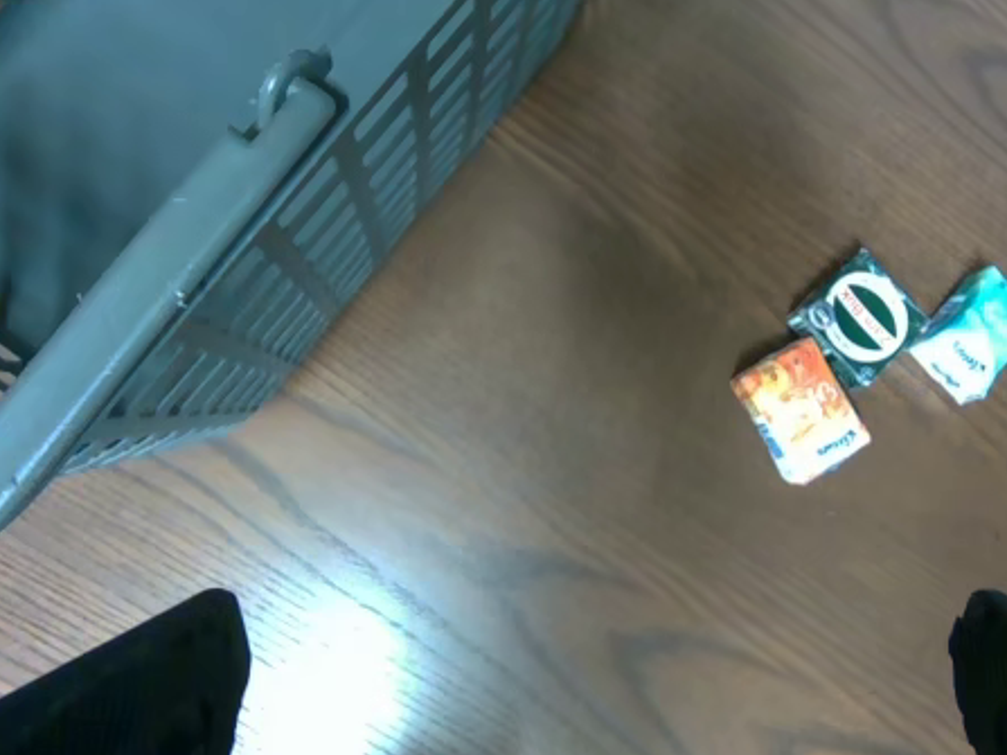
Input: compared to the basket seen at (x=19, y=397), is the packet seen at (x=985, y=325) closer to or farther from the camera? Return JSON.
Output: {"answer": "farther"}
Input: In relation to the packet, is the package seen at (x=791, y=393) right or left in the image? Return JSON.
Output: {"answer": "left"}
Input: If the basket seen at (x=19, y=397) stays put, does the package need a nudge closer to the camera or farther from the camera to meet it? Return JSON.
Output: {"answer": "closer"}
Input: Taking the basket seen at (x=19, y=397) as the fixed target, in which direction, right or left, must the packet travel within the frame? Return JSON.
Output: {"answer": "left"}
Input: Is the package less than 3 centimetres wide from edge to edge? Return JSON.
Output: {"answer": false}
